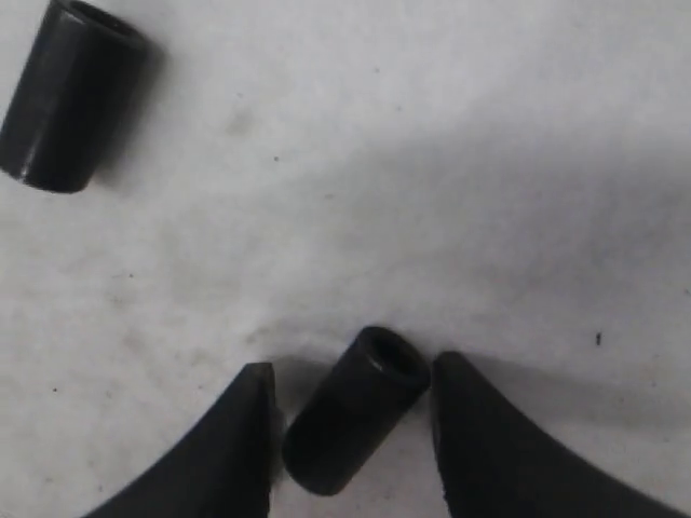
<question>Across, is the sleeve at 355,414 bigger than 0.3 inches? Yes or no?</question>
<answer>yes</answer>
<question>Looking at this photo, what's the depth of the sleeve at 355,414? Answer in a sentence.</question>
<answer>The estimated depth of the sleeve at 355,414 from the camera is 0.108 meters.</answer>
